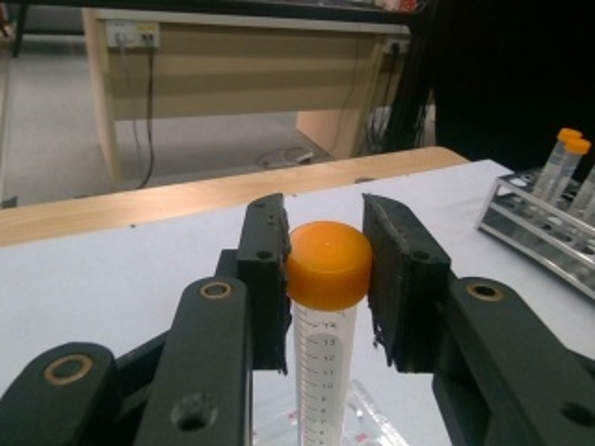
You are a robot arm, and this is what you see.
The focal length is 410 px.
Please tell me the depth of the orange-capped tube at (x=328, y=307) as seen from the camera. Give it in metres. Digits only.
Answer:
0.09
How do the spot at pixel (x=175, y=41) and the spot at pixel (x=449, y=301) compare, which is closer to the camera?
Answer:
spot at pixel (x=449, y=301)
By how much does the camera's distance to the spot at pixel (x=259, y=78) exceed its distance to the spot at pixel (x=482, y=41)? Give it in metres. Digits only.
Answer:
0.30
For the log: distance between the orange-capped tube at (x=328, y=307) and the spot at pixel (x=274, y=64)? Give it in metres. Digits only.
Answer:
1.67
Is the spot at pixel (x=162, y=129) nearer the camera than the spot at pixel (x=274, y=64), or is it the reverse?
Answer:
spot at pixel (x=274, y=64)
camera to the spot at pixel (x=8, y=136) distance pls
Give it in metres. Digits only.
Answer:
1.98
